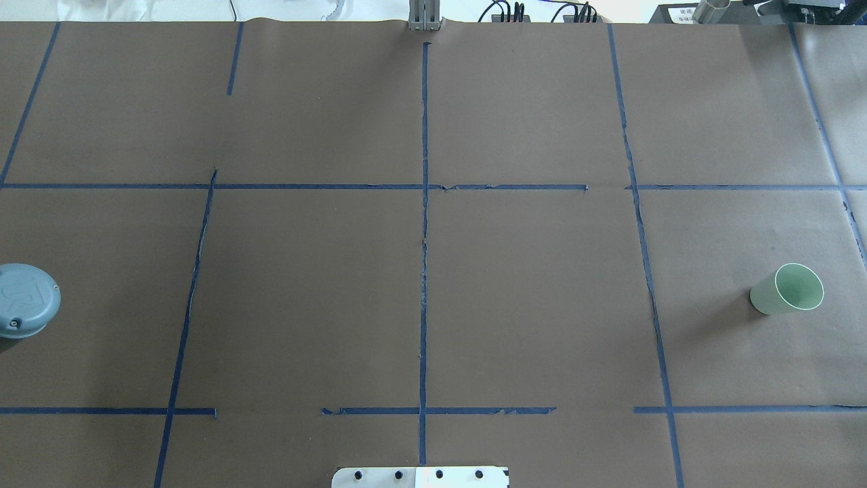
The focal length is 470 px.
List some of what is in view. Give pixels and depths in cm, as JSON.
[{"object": "small metal cup", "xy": [708, 11], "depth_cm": 107.6}, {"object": "aluminium frame post", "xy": [423, 15], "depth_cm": 99.0}, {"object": "green plastic cup", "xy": [792, 287], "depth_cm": 79.6}]
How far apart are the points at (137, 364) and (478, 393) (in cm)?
56.0
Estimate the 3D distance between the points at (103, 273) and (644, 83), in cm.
109.6
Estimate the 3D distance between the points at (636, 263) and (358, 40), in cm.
73.1
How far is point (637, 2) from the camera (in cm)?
120.2
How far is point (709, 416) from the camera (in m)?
0.758
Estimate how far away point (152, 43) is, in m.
1.020
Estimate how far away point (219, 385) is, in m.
0.765
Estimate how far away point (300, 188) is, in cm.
89.4
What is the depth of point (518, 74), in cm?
99.0
